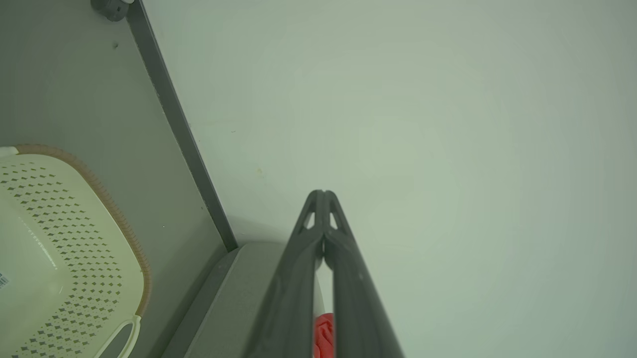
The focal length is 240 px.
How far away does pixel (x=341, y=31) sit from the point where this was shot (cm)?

49.2

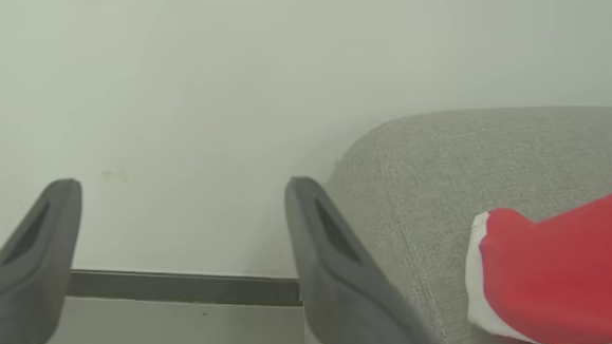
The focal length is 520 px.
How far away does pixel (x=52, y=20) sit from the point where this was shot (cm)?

49.3

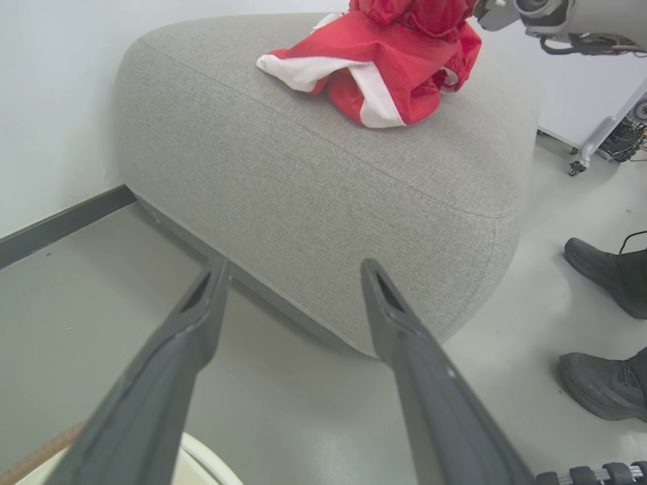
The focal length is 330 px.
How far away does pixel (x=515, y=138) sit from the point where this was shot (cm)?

46.8

